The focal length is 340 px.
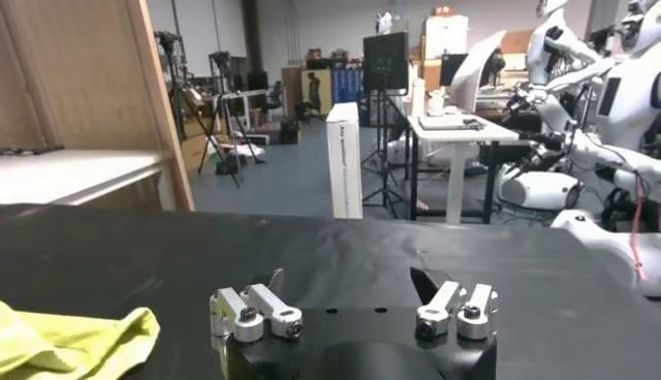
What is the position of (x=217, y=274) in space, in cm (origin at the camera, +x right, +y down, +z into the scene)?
(-16.3, 11.0, 48.1)

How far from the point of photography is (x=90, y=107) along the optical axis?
5.129 feet

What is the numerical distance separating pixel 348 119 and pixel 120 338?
102.3 cm

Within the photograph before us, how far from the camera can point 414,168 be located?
2.279 meters

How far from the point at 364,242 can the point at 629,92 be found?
1574 millimetres

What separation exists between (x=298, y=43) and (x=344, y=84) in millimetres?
1149

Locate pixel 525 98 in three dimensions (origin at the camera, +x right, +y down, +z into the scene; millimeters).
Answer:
(1327, -671, 2324)

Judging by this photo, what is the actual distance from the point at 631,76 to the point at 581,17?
6.306 m

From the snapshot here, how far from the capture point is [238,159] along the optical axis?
408.1cm

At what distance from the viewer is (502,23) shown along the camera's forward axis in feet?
20.064

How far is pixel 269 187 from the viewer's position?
345.0 cm

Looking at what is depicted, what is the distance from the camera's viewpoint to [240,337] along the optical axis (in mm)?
143

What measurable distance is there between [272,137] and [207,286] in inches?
203.61

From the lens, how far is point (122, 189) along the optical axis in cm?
129.8

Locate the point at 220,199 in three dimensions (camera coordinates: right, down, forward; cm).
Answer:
(-104.5, 3.4, 316.8)

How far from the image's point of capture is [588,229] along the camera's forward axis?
1.650 meters

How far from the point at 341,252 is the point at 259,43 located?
6.822m

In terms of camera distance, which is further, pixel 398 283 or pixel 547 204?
pixel 547 204

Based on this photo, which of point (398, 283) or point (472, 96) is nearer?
point (398, 283)

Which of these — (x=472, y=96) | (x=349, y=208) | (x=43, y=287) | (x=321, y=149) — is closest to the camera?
(x=43, y=287)

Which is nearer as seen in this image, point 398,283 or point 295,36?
point 398,283

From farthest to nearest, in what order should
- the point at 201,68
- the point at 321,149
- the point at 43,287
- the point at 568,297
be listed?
the point at 201,68
the point at 321,149
the point at 43,287
the point at 568,297

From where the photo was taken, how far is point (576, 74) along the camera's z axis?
2.202 metres
